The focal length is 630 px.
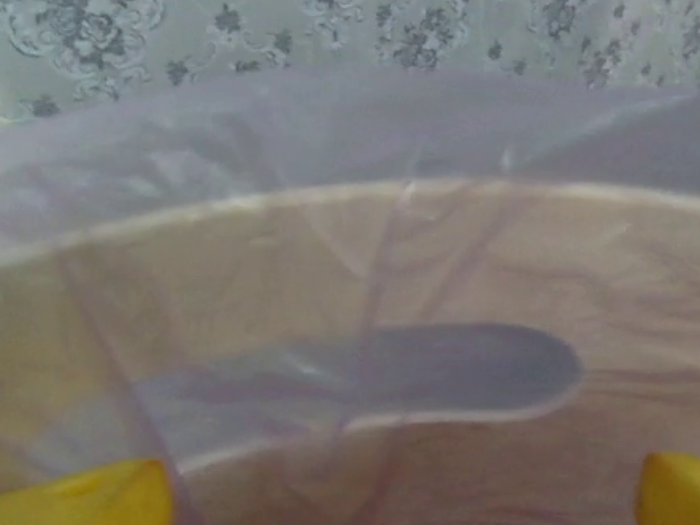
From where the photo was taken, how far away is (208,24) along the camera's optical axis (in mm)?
294

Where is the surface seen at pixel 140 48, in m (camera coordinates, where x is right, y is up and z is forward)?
(-0.094, 0.097, 0.286)

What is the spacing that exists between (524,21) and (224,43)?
0.666 ft

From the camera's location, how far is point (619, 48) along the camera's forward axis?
46.6 cm

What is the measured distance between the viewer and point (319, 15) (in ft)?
1.051

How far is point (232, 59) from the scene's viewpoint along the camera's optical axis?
1.027 feet

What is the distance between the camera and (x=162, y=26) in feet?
0.934

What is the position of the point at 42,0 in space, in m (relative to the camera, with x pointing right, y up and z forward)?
(-0.123, 0.105, 0.255)

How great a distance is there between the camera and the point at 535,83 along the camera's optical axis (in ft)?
1.449

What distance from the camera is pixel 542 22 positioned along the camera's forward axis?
1.329 feet

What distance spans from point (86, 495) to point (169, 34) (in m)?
0.252

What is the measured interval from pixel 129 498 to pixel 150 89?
0.834ft

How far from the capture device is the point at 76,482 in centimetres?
8.4

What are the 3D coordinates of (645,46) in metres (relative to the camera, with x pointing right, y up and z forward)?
(0.237, 0.173, 0.480)

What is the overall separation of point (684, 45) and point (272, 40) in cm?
38.4

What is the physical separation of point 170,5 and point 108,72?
4.1 centimetres

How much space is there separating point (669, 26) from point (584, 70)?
0.091 m

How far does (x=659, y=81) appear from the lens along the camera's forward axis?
0.525 m
